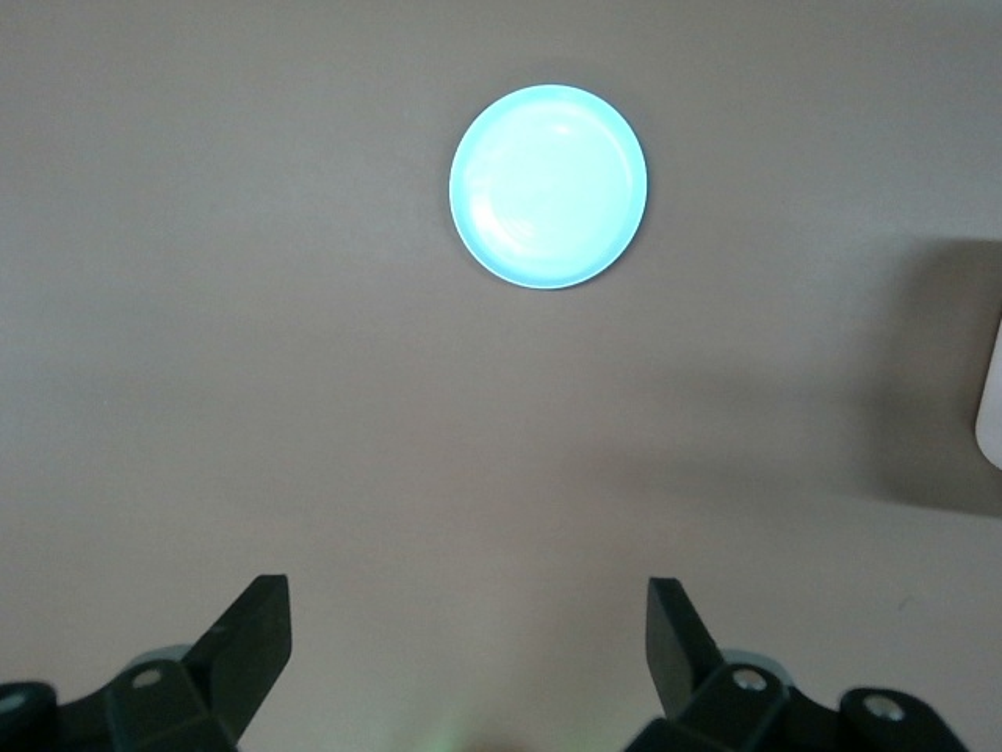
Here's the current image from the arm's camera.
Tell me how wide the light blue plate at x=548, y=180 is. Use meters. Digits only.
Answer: 0.18
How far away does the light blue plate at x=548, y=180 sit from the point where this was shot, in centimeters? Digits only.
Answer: 58
